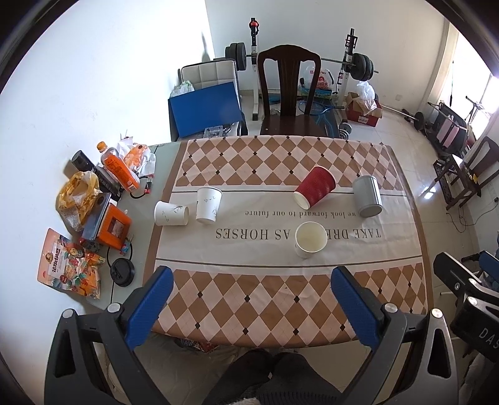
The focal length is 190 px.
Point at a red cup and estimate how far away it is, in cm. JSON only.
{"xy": [319, 182], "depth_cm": 49.9}
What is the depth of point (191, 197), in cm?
59.6
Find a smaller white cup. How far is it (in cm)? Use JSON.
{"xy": [167, 214], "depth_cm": 50.4}
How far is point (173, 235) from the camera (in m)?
0.539
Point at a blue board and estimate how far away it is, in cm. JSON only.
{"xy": [212, 106], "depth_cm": 111.8}
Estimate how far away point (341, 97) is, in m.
1.837
